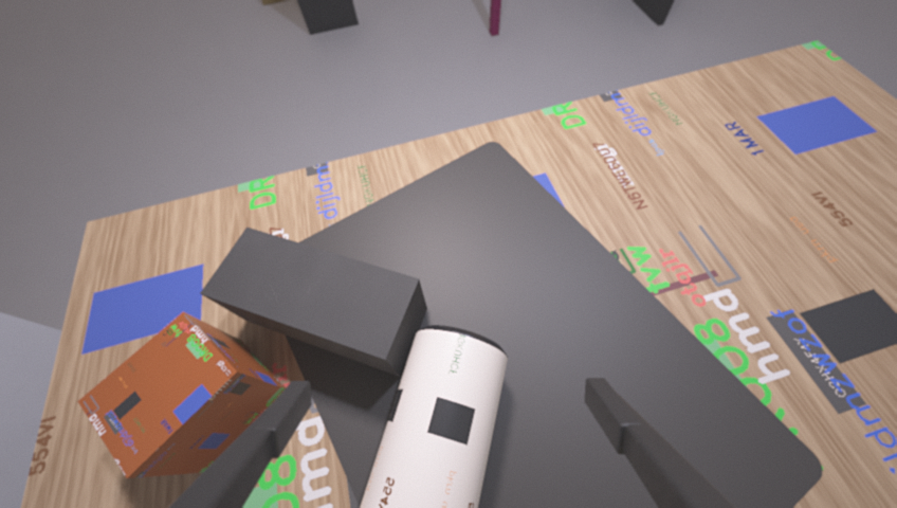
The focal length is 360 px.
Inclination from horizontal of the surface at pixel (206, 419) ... 90 degrees
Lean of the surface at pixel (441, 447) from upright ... 79 degrees
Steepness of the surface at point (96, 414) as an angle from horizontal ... 0 degrees
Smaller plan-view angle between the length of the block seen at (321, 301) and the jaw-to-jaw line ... 20 degrees
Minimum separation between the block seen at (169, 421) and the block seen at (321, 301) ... 15 mm
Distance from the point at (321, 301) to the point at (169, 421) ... 105 mm
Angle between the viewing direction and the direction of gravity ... 29 degrees
